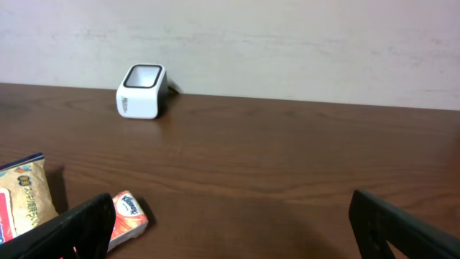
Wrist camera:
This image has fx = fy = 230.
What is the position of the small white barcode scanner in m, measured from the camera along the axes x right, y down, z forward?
[-0.175, -0.081, 0.478]
